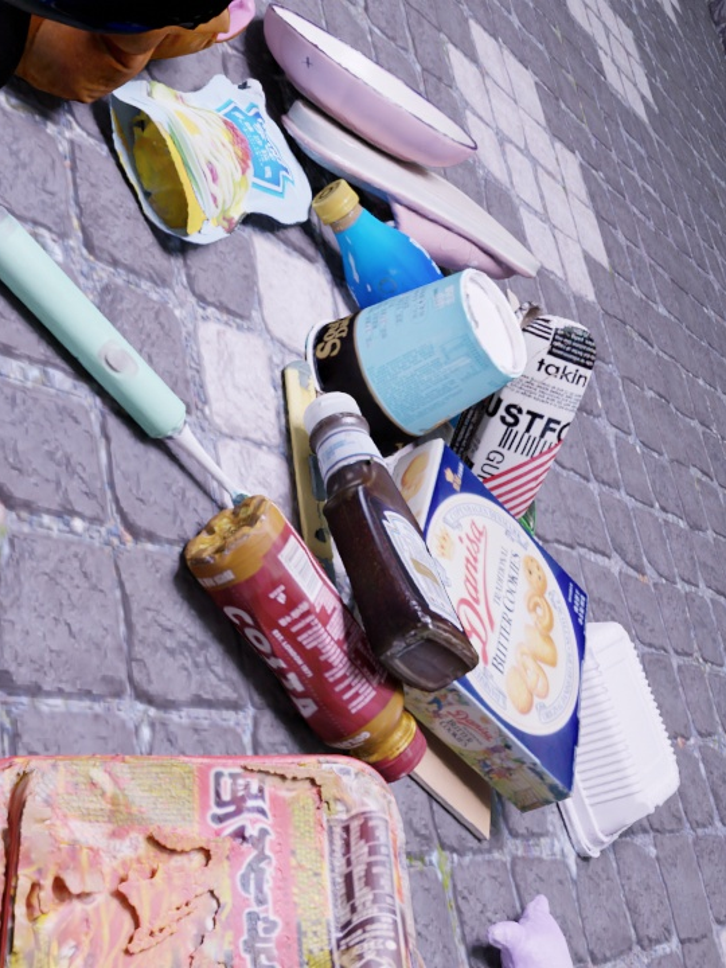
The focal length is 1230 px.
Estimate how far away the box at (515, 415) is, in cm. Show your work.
Edges: (578, 322), (495, 496)
Actual span parallel to the image plane ≈ 14.0 cm
Span in the image = √((578 - 495)² + (496 - 322)²) = 193 px
Distance from the camera = focal length · actual span / span in the image = 1230 · 14.0 / 193 = 89.2 cm
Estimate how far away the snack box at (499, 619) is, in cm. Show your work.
Edges: (408, 448), (560, 800)
Actual span parallel to the image plane ≈ 25.5 cm
Span in the image = √((560 - 408)² + (800 - 448)²) = 383 px
Distance from the camera = focal length · actual span / span in the image = 1230 · 25.5 / 383 = 81.9 cm
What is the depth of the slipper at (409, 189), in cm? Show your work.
Edges: (284, 115), (540, 264)
Actual span parallel to the image plane ≈ 23.3 cm
Span in the image = √((540 - 284)² + (264 - 115)²) = 296 px
Distance from the camera = focal length · actual span / span in the image = 1230 · 23.3 / 296 = 96.8 cm
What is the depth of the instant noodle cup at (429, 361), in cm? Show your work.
Edges: (320, 390), (503, 292)
Actual span parallel to the image plane ≈ 14.1 cm
Span in the image = √((503 - 320)² + (390 - 292)²) = 208 px
Distance from the camera = focal length · actual span / span in the image = 1230 · 14.1 / 208 = 83.4 cm
